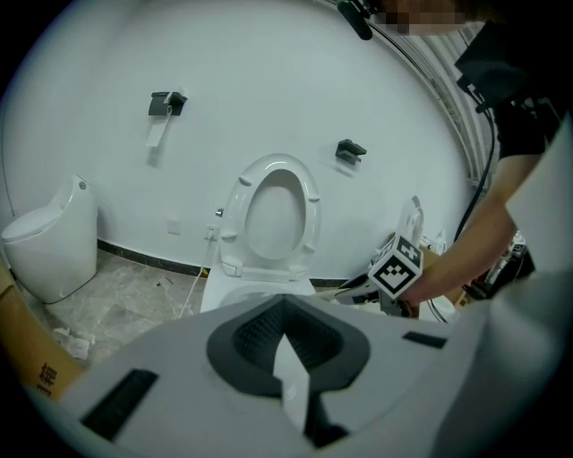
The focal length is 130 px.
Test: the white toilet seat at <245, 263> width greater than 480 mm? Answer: No
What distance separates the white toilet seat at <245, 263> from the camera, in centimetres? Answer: Approx. 45.3 cm
